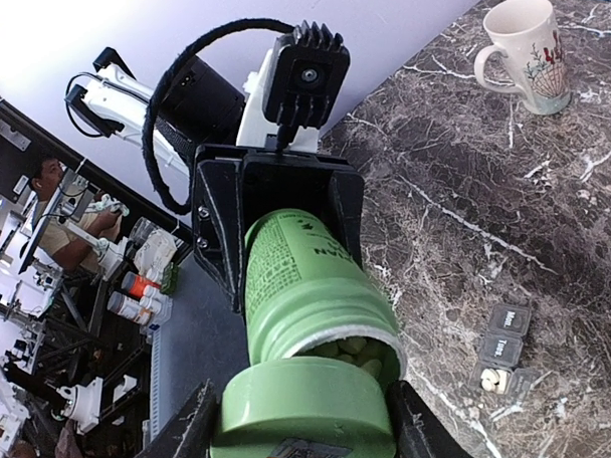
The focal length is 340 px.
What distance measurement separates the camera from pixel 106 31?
51.8 cm

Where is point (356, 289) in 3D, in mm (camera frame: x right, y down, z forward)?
(15, 18, 103)

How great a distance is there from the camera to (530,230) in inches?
12.68

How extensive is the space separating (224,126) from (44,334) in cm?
328.2

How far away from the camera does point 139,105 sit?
13.47 inches

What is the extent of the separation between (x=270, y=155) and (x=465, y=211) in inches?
11.49

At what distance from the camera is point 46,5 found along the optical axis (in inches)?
17.33

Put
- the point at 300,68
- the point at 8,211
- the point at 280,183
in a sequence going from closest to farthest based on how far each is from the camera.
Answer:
the point at 300,68, the point at 280,183, the point at 8,211

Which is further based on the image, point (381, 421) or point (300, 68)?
point (300, 68)

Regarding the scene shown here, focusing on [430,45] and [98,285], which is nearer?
[430,45]

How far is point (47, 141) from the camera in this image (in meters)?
0.594

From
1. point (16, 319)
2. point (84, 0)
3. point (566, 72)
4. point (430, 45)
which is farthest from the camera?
point (16, 319)

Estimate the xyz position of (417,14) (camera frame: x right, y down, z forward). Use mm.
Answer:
(252, -477, 638)

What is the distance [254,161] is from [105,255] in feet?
4.252

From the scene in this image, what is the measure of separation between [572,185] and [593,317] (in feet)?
0.502

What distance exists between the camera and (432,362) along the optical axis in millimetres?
328

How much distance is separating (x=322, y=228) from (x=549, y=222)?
0.983 feet

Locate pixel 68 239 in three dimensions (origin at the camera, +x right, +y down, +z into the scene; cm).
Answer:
(-103.3, 4.9, 126.0)

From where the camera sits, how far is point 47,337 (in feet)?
8.014

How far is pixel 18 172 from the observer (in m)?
0.661

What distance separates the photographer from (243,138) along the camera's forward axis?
0.671 feet

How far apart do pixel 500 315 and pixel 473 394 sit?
0.081 metres

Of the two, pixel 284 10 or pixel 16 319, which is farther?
pixel 16 319
